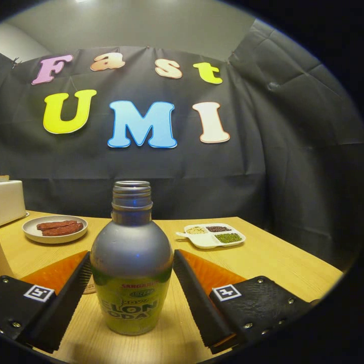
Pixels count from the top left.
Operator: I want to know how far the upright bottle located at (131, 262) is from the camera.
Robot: 9.2 centimetres
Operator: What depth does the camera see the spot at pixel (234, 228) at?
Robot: 54.0 centimetres
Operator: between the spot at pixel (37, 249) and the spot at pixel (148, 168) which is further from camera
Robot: The spot at pixel (148, 168)
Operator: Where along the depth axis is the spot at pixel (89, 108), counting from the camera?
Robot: 65.4 centimetres
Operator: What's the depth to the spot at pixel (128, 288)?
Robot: 9.0 centimetres
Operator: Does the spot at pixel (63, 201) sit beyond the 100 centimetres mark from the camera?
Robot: Nope
